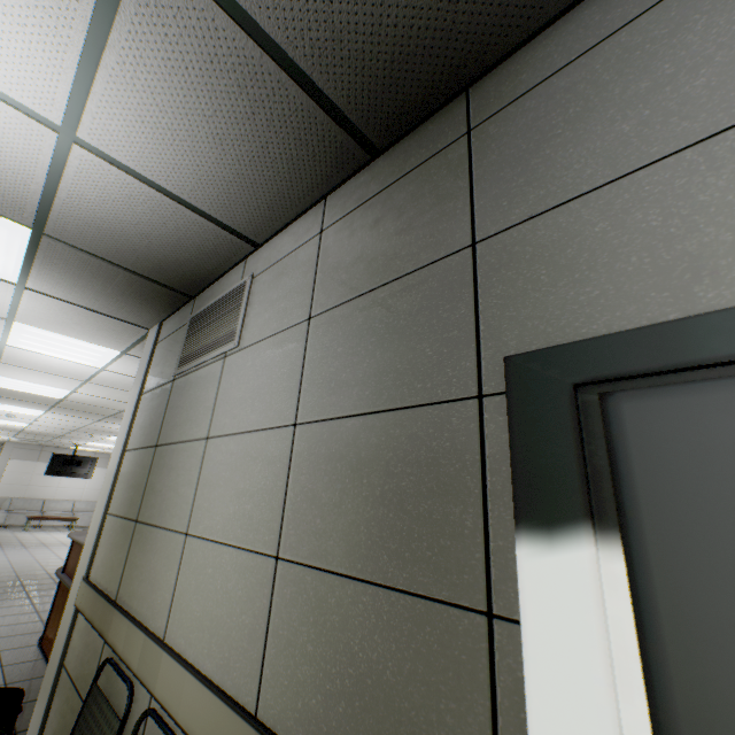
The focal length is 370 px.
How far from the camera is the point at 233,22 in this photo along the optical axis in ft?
4.00

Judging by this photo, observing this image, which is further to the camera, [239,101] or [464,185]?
[239,101]

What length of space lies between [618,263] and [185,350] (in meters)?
2.67

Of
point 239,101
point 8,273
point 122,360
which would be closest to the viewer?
point 239,101

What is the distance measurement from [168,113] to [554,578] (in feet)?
6.76

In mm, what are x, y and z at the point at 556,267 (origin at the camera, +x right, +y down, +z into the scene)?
(476, -253, 926)

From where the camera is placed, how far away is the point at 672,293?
2.42 feet

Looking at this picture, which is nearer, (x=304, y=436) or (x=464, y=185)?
(x=464, y=185)

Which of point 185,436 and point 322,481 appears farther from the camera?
point 185,436

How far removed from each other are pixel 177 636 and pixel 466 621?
1486mm

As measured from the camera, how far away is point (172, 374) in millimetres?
2801

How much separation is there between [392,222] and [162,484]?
2.07 meters

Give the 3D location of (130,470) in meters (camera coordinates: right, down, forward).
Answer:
(-1.82, 0.79, 2.82)

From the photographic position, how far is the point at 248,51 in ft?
4.25

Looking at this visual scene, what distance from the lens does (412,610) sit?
92cm

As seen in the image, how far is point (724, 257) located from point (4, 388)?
909 centimetres

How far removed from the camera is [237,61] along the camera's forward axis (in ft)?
4.36

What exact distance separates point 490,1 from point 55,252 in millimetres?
2881

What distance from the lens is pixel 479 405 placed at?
958 millimetres

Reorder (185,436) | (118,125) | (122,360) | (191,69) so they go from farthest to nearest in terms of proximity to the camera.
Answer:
1. (122,360)
2. (185,436)
3. (118,125)
4. (191,69)

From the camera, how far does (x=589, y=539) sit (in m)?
0.69

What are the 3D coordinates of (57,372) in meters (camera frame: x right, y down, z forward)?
(-4.43, 0.07, 5.26)

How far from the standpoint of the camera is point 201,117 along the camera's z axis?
1.54 metres
